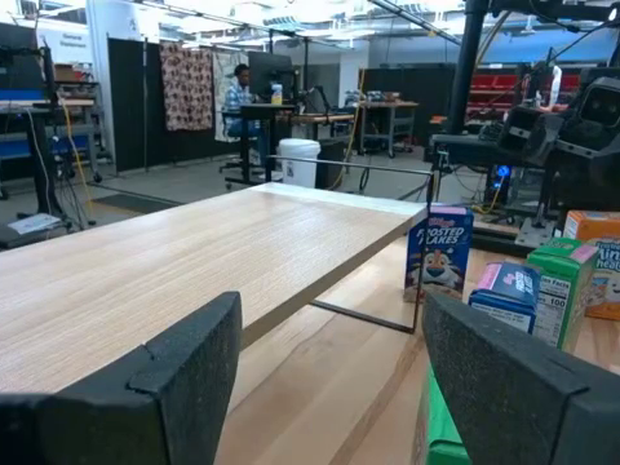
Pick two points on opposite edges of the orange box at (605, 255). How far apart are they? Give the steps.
Real size ≈ 12.9 cm
Edge pixels: (601, 317), (608, 211)
Size in pixels = sqrt((608 - 601)^2 + (317 - 211)^2) = 106 px
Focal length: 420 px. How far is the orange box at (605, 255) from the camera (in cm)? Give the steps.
Depth = focal length * real size / size in pixels = 420 * 12.9 / 106 = 51.1 cm
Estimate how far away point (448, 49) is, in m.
4.658
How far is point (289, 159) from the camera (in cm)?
416.8
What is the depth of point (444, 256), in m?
0.509
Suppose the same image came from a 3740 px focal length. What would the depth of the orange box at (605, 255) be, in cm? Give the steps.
Depth = focal length * real size / size in pixels = 3740 * 12.9 / 106 = 455.2 cm
